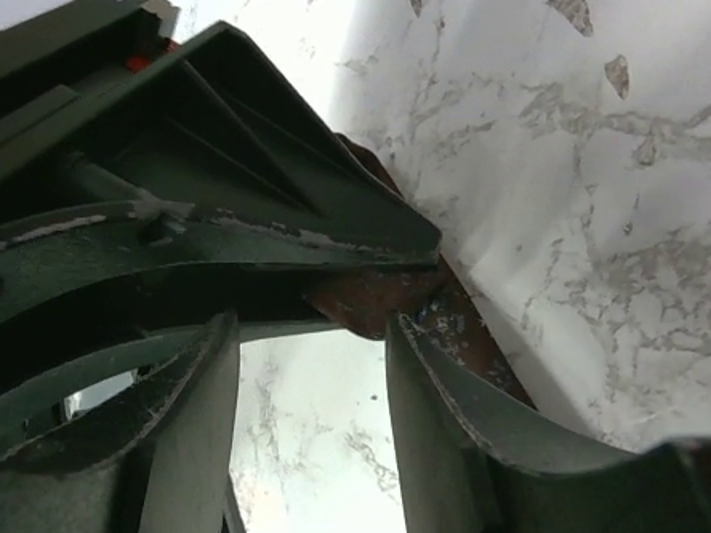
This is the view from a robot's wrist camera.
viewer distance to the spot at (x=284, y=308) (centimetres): 16.9
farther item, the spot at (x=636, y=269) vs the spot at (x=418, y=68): spot at (x=418, y=68)
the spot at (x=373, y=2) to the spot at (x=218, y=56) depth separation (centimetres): 5.8
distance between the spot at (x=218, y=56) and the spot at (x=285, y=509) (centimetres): 22.1
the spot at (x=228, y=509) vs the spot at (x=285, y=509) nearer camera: spot at (x=285, y=509)
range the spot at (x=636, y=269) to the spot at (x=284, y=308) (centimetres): 8.6
